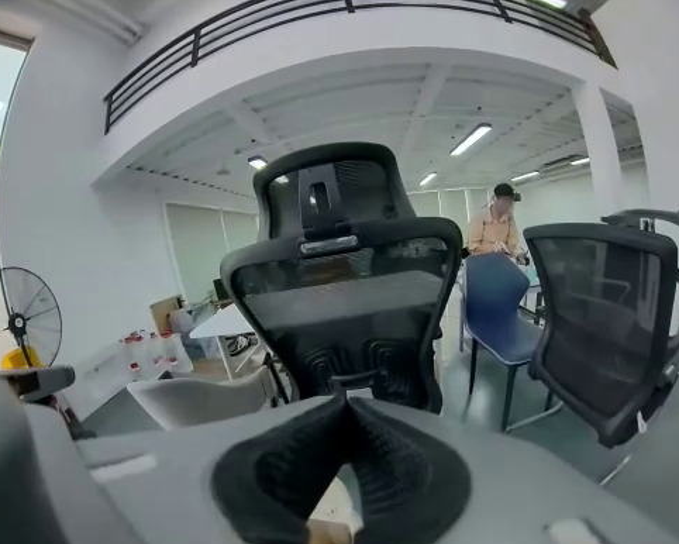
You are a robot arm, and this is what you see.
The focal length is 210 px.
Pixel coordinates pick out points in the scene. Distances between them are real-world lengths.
**Between the spot at column 461, row 144 and the spot at column 307, row 245, how far is it?**
Roughly 3873 mm

**What's the range from the camera to the spot at column 307, row 245?**
Roughly 364 mm

**distance camera the spot at column 381, row 245**
Roughly 387 mm

